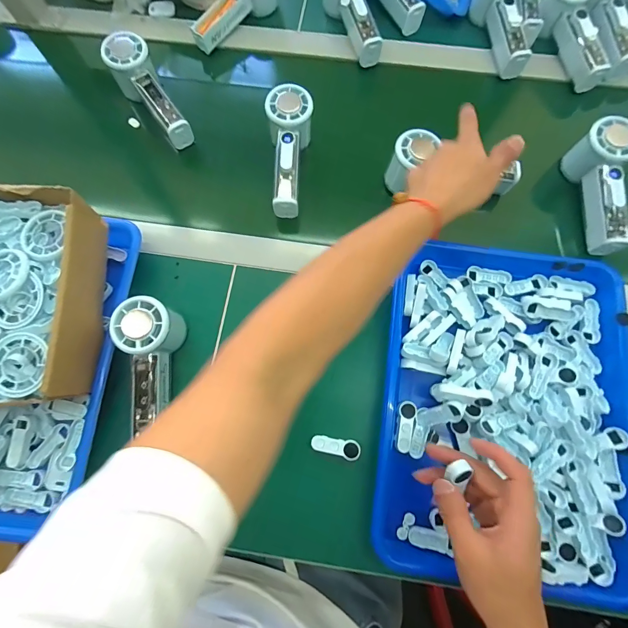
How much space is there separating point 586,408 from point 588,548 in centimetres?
12.5

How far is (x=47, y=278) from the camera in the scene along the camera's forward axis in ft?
1.099

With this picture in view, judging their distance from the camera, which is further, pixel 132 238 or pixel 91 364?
pixel 132 238

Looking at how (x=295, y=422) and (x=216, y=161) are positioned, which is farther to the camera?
(x=216, y=161)

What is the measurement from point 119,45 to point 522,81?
21.69 inches

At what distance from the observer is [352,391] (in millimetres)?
406

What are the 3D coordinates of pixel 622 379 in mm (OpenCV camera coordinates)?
(319, 68, 351)

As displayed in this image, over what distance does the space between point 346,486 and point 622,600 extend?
256 millimetres

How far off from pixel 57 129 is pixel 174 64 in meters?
0.467

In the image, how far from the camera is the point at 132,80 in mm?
442

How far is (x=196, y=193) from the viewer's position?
38.71 inches

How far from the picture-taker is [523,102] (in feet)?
1.662

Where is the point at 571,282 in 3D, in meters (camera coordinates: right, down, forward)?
(0.298, -0.036, 0.392)

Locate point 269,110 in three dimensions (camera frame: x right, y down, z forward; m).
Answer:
(-0.054, -0.246, 0.411)

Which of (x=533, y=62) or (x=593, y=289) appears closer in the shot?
(x=593, y=289)

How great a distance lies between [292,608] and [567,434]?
344mm

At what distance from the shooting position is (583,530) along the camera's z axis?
315mm

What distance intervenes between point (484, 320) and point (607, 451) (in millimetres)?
167

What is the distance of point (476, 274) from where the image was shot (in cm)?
40.0

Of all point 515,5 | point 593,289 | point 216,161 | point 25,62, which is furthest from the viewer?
point 216,161

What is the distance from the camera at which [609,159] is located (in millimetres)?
388

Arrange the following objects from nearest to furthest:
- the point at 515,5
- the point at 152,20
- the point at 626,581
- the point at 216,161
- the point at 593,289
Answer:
the point at 626,581 < the point at 593,289 < the point at 515,5 < the point at 152,20 < the point at 216,161

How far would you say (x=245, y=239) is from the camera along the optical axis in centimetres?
45.8
